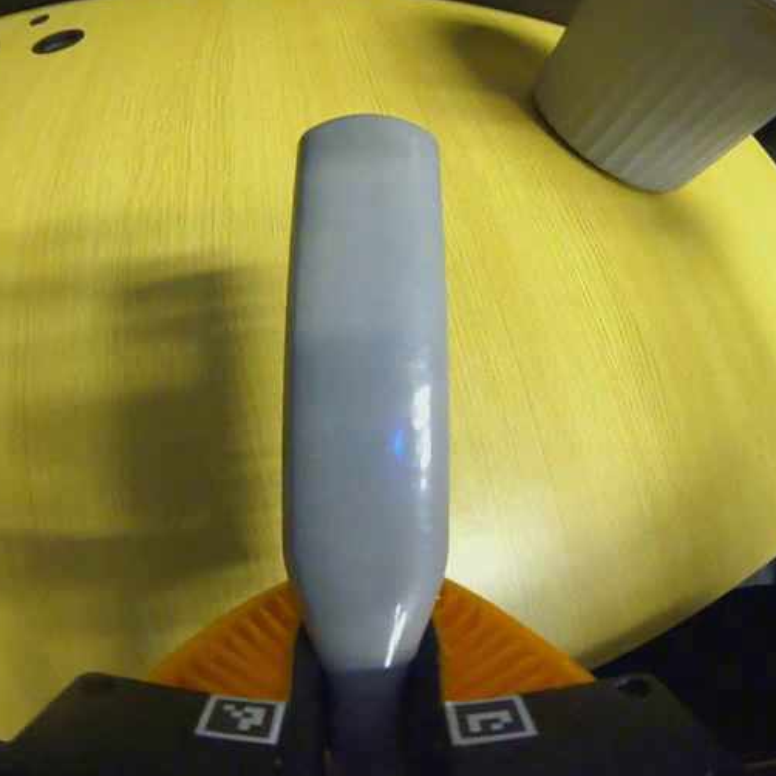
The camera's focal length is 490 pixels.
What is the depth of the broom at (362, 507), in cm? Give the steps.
Actual size ≈ 3.6 cm
Edge pixels: (285, 507), (449, 507)
Apparent size = 449 - 285 = 164 px
Depth = focal length * actual size / apparent size = 490 * 3.6 / 164 = 10.8 cm
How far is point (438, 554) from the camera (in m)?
0.101
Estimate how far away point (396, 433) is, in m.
0.103
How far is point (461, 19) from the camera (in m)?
0.435
